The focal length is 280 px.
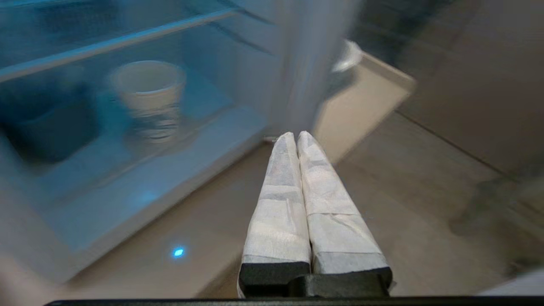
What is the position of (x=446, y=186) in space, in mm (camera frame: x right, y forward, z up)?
(1120, 1784, -189)

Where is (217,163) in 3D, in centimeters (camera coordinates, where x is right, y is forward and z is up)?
(-8.5, 42.5, -1.0)

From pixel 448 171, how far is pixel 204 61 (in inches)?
76.07

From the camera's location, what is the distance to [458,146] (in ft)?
6.349

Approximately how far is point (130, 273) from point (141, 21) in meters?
0.359

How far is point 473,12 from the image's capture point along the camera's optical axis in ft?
4.913

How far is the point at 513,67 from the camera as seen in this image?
4.946 feet

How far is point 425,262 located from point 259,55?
148.2 cm

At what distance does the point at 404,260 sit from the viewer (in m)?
1.412

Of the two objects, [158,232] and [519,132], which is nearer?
[158,232]

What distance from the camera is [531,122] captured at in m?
1.585

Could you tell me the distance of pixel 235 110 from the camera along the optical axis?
1.616 ft

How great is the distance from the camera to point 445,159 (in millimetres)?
1935

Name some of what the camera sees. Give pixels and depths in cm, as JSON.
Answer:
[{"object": "dark tub", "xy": [51, 128], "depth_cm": 33.4}, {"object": "cup", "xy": [148, 100], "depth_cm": 34.4}]

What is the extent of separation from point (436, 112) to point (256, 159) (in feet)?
6.087

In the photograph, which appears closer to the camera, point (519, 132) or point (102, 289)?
point (102, 289)

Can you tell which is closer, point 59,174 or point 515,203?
point 59,174

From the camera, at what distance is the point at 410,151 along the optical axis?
75.53 inches
